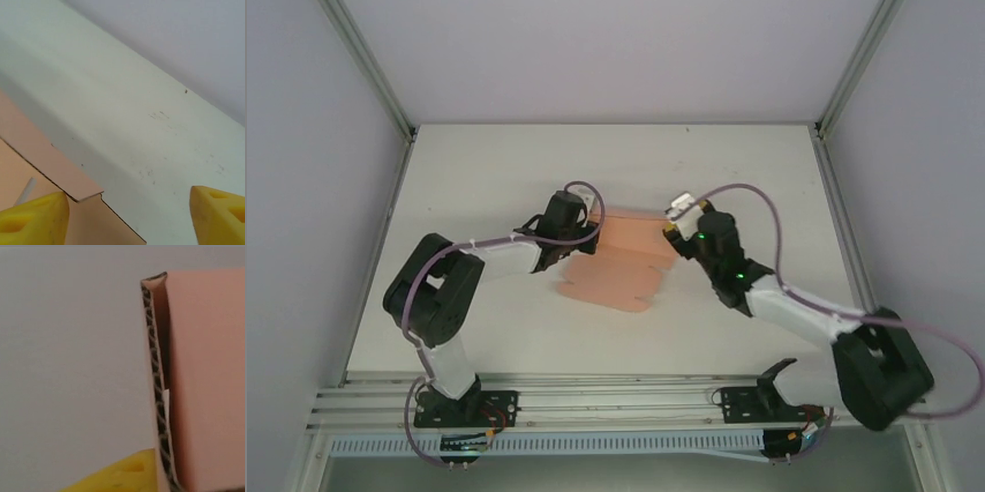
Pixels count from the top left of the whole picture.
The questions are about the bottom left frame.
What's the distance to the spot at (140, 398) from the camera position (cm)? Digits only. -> 14
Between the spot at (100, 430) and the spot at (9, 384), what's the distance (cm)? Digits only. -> 4
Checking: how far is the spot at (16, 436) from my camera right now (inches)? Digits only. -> 5
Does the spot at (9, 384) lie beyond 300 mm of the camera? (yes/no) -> No.
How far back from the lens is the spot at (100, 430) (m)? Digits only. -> 0.14
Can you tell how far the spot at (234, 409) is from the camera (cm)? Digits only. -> 6
